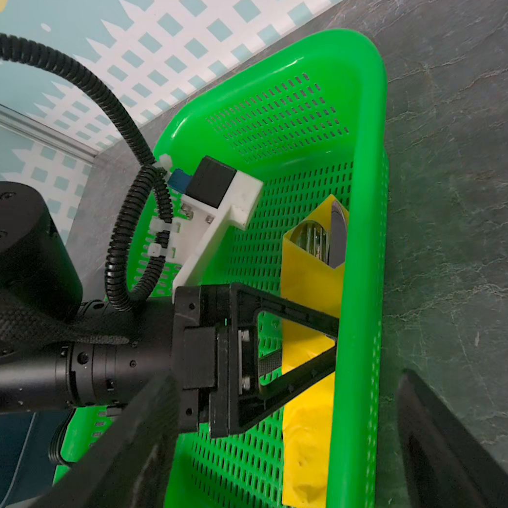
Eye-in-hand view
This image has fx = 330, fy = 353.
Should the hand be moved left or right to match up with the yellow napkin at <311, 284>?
Right
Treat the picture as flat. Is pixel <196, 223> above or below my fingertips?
Above
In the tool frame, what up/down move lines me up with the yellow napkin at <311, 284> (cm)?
Down: 7.6 centimeters
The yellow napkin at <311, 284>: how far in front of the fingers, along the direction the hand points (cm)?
13.9 centimeters
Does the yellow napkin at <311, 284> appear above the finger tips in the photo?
Yes
